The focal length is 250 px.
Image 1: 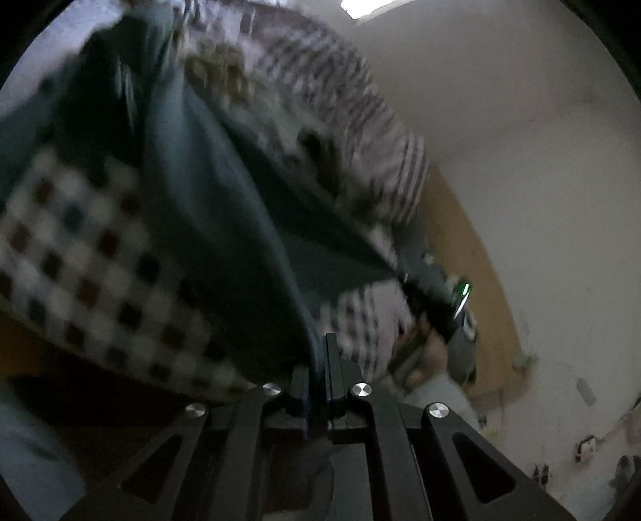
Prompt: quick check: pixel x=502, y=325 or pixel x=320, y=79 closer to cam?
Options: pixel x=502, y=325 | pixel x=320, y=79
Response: pixel x=320, y=79

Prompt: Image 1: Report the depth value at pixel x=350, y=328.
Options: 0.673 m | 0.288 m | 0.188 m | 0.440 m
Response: 0.440 m

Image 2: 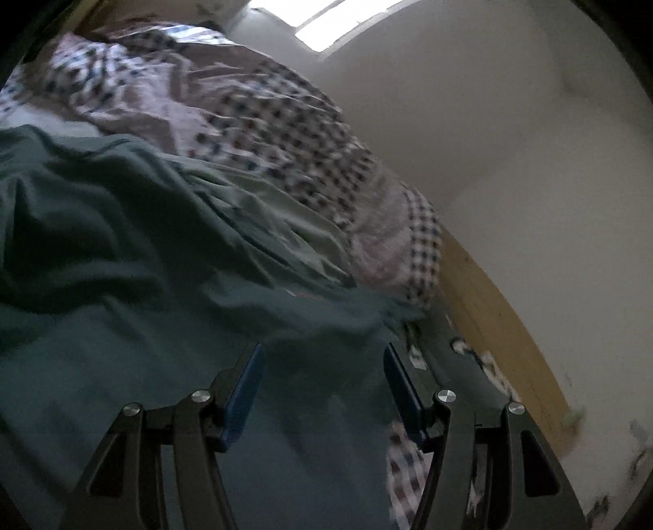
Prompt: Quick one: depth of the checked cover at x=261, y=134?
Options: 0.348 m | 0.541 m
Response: 0.541 m

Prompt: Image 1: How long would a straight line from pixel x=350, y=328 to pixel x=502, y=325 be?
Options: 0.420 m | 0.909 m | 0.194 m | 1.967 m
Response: 0.909 m

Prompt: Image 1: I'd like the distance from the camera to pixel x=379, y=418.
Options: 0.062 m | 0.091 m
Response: 0.062 m

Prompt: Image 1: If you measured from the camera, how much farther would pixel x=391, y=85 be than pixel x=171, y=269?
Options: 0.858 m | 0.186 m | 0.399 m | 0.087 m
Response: 0.858 m

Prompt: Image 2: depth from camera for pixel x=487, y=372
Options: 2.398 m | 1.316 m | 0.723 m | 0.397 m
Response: 0.723 m

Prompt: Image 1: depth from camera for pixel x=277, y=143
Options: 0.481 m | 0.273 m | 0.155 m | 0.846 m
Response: 0.481 m

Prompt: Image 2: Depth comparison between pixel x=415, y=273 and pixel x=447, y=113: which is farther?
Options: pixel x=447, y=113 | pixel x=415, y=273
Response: pixel x=447, y=113

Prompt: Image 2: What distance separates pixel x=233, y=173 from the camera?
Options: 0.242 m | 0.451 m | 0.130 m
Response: 0.451 m

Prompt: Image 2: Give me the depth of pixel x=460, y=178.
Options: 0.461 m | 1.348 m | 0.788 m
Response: 1.348 m

